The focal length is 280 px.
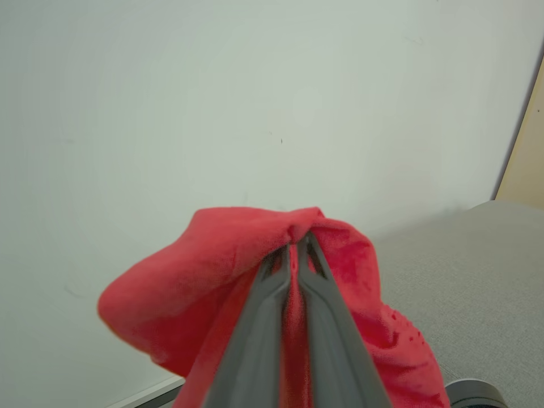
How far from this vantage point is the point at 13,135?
0.366 metres

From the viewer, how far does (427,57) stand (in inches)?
29.74

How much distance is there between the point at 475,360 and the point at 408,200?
2.121ft

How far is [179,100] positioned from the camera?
0.465 meters

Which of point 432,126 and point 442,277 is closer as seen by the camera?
point 442,277

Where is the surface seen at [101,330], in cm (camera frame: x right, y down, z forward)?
(-31.6, 23.4, 50.5)

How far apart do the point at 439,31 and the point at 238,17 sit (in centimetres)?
61.6

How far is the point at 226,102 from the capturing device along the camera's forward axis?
509 mm

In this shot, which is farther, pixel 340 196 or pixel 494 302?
pixel 340 196

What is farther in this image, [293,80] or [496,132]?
[496,132]

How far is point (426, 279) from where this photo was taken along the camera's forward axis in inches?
21.50

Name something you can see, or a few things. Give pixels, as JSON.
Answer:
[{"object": "garment", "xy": [195, 272]}]

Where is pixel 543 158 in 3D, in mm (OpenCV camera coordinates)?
(1293, -219, 1211)

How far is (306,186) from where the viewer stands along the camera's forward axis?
679mm

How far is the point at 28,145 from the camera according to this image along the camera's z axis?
37.8cm

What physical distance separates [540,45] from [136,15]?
1661 millimetres

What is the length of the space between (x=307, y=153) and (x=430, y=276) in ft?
1.245

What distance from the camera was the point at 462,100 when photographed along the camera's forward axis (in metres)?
0.934
